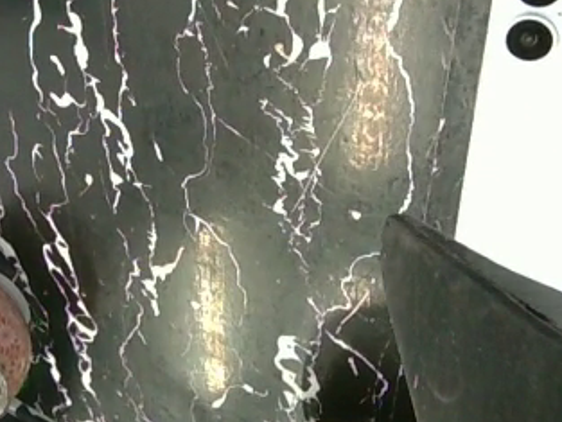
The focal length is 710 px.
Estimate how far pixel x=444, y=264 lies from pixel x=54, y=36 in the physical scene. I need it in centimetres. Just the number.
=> 27.3
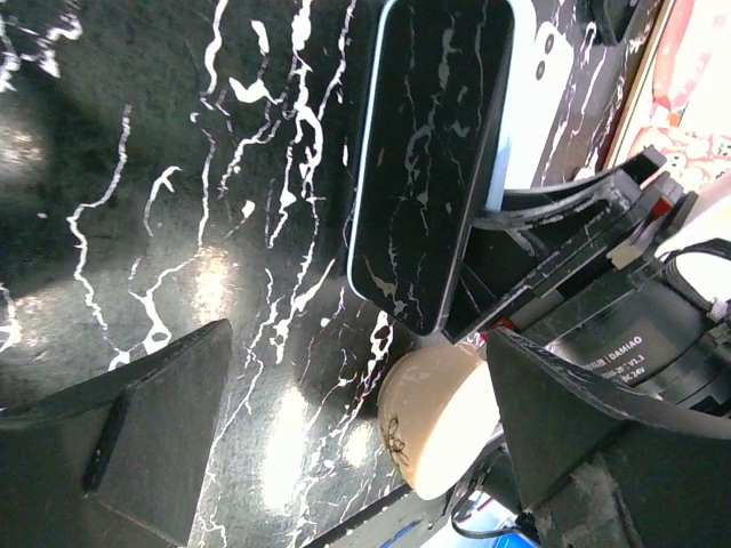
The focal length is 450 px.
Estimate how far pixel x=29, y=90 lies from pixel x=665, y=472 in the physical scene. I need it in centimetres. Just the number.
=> 17.4
